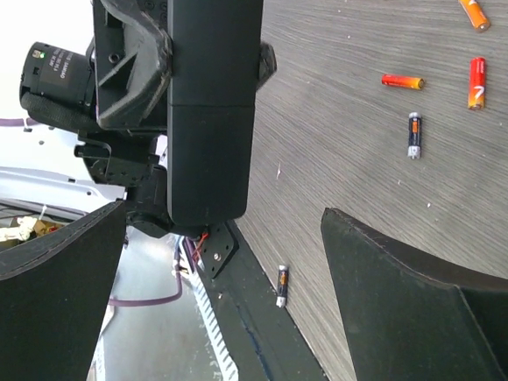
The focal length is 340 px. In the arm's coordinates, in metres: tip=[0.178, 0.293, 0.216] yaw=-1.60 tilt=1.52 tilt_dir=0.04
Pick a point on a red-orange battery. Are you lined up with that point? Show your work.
Red-orange battery: at (477, 70)
Going straight down, the gripper lands at: (446, 291)
Gap right in the picture ≈ 0.085 m
Gap up in the picture ≈ 0.150 m
Picture right, in the arm's axes = (cos(yaw), sin(yaw)) = (cos(-1.60), sin(-1.60)) = (-0.029, -1.000)
Picture up, in the arm's axes = (-sin(yaw), cos(yaw)) = (1.000, -0.029)
Move = gap right × picture right + gap up × picture up = 0.085 × (-0.029, -1.000) + 0.150 × (1.000, -0.029) = (0.148, -0.089) m
New position = tip + move = (0.178, 0.293) + (0.148, -0.089) = (0.326, 0.204) m
Distance to move = √(0.148² + (-0.089)²) = 0.173 m
Lined up (within 0.02 m)? 0.173 ≥ 0.02, so no
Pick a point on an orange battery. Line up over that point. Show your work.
Orange battery: at (471, 8)
Going straight down, the gripper lands at: (446, 291)
Gap right in the picture ≈ 0.104 m
Gap up in the picture ≈ 0.209 m
Picture right, in the arm's axes = (cos(yaw), sin(yaw)) = (cos(-1.60), sin(-1.60)) = (-0.029, -1.000)
Picture up, in the arm's axes = (-sin(yaw), cos(yaw)) = (1.000, -0.029)
Move = gap right × picture right + gap up × picture up = 0.104 × (-0.029, -1.000) + 0.209 × (1.000, -0.029) = (0.206, -0.110) m
New position = tip + move = (0.178, 0.293) + (0.206, -0.110) = (0.384, 0.183) m
Distance to move = √(0.206² + (-0.110)²) = 0.234 m
Lined up before moving (within 0.02 m)? 0.234 ≥ 0.02, so no
